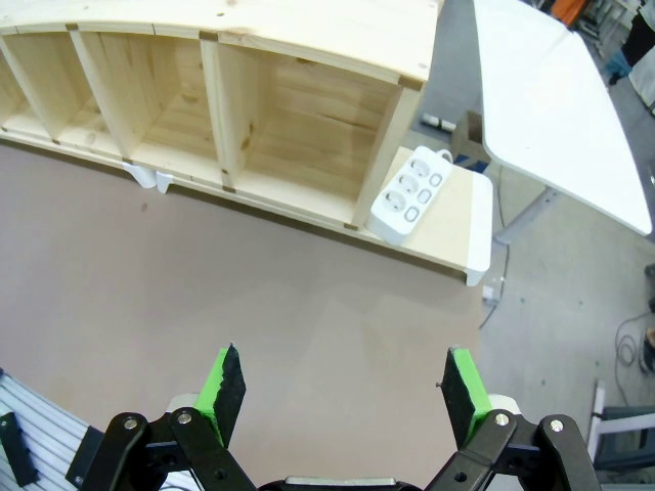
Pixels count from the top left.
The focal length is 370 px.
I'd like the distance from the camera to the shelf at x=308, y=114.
The shelf at x=308, y=114 sits about 59.8cm away.
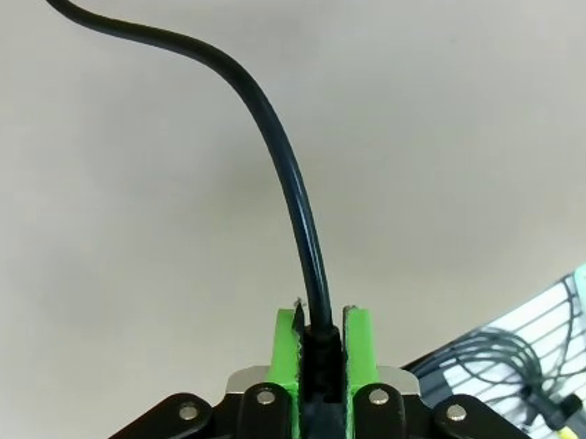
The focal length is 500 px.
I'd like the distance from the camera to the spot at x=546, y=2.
The spot at x=546, y=2 sits about 24.3cm away.
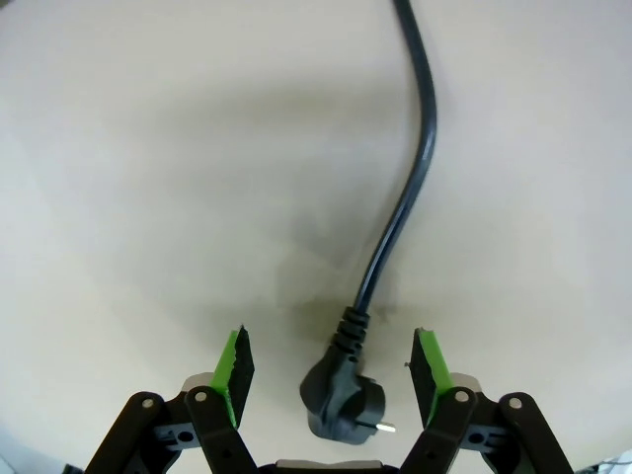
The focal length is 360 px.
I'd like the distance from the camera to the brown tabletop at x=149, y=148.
The brown tabletop at x=149, y=148 sits about 14.9cm away.
